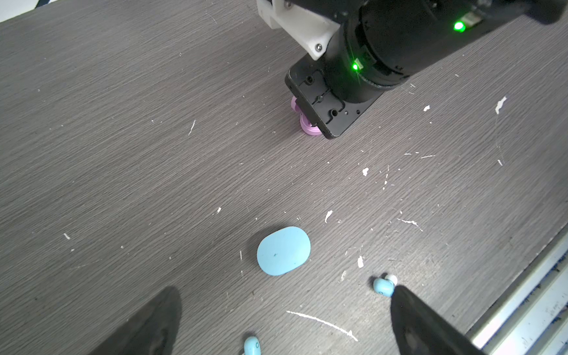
nearest pick (pixel (172, 155), the closed blue case at pixel (283, 251)) ... The closed blue case at pixel (283, 251).
camera depth of the dark wood table at pixel (97, 140) ... 11.4 inches.
distance from the dark wood table at pixel (97, 140) to pixel (390, 342) ... 16.6 inches.
viewer distance to the metal rail at pixel (537, 310) ... 9.7 inches.
measured depth of pixel (101, 196) ... 10.5 inches.
